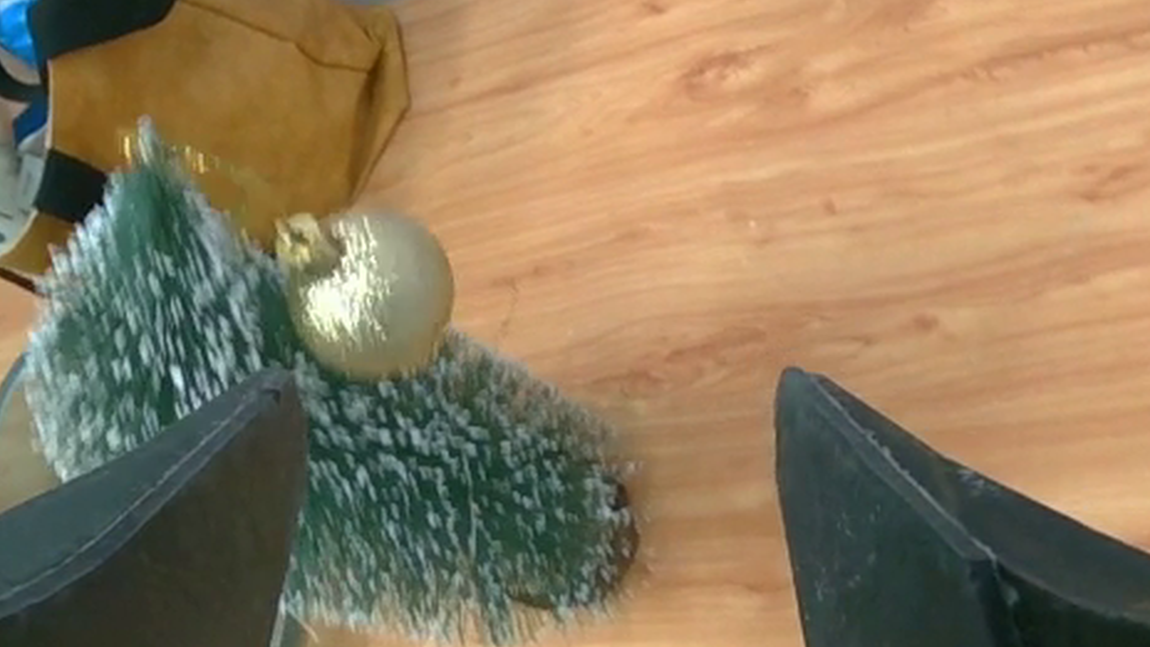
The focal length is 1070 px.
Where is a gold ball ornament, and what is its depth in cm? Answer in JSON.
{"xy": [368, 271], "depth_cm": 22.9}
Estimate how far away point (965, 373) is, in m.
0.496
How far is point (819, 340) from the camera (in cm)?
53.7
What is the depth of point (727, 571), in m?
0.510
